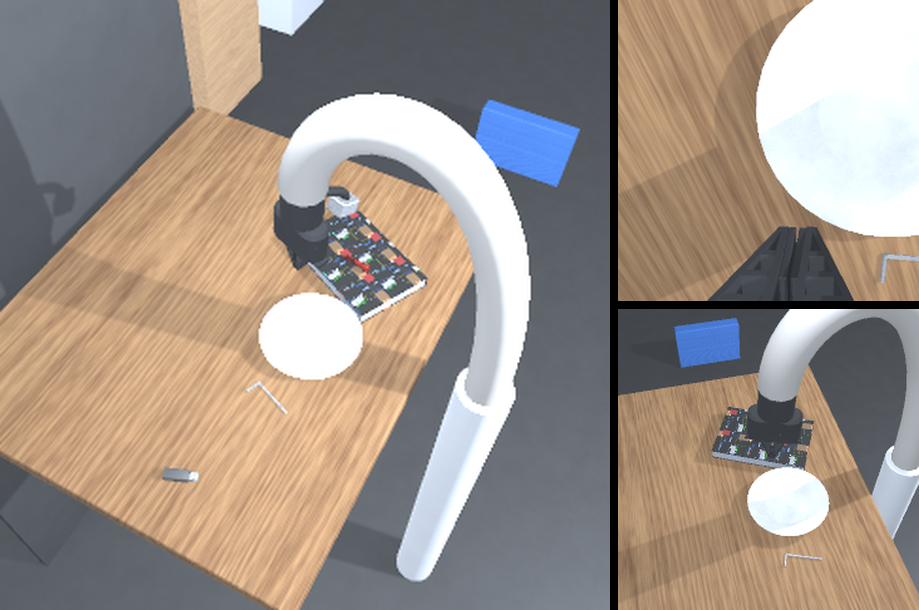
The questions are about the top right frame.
From the camera's viewpoint, the farther of the point at column 825, row 26 and the point at column 754, row 87 is the point at column 754, row 87.
The image puts the plate at column 896, row 104 at a depth of 22.3 centimetres.
From the viewpoint of this photo, the point at column 756, row 53 is 23.4 centimetres away.
